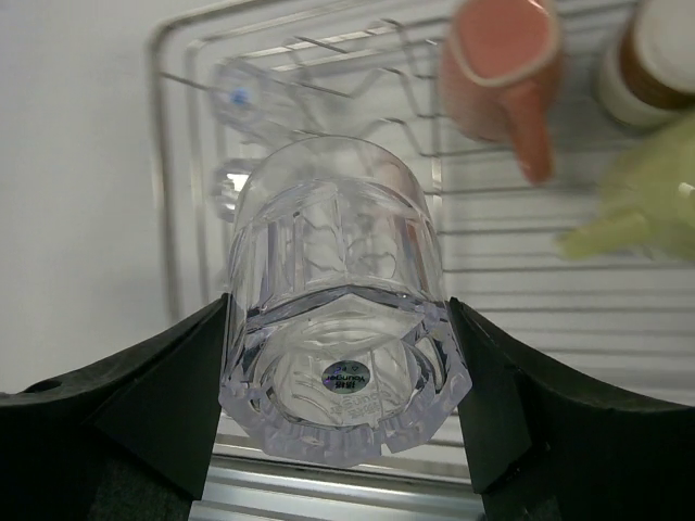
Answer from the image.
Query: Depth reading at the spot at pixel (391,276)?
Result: ~113mm
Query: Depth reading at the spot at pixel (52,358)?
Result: ~520mm
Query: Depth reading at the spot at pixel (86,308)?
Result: ~495mm
